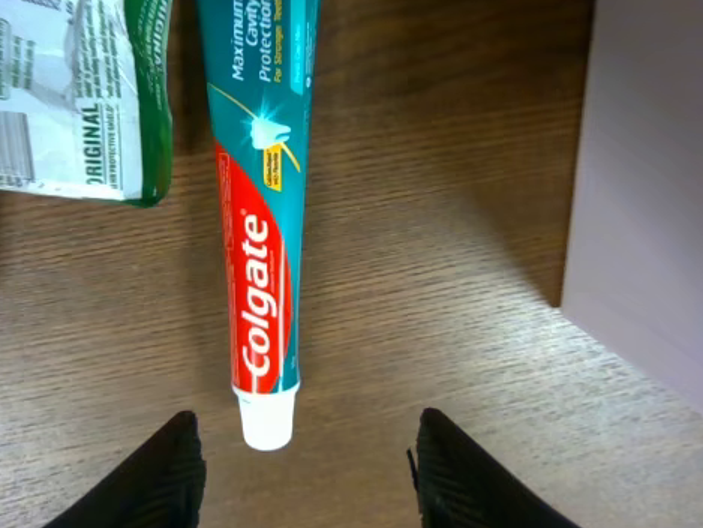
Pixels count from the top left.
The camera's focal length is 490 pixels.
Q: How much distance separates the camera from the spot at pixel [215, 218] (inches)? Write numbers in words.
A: Six inches
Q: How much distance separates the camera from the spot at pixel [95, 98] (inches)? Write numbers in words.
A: Four inches
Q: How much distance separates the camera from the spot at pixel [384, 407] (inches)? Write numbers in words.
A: Seven inches
